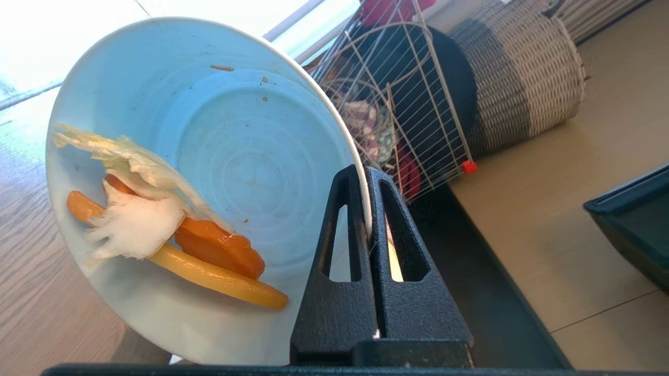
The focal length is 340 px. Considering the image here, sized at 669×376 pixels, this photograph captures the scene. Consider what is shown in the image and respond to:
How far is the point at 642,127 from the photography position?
77.3 cm

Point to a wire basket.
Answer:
(407, 104)

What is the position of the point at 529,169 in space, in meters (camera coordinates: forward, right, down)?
(0.891, 0.513, -0.055)

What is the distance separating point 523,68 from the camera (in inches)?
31.93

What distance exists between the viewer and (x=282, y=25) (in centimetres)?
131.3

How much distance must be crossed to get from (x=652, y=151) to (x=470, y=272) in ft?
1.525

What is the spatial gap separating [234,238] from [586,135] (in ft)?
3.246

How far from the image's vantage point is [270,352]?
0.486 ft

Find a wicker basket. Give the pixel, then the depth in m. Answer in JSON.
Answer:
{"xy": [523, 73], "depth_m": 0.814}

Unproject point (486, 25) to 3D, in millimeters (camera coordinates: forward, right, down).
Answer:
(822, 369, -403)

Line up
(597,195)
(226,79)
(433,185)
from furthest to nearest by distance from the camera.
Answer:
(433,185)
(597,195)
(226,79)

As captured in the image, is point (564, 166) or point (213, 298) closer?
point (213, 298)

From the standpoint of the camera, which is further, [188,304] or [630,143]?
[630,143]

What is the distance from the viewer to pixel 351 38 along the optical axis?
825 millimetres

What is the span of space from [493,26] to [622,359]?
0.731 m

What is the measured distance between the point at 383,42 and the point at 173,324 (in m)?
0.788

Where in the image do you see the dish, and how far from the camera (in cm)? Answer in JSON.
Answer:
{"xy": [251, 156], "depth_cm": 16.5}

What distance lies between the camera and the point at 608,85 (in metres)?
0.900

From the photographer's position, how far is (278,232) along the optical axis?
176 mm

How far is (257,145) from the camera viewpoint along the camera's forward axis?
0.529ft
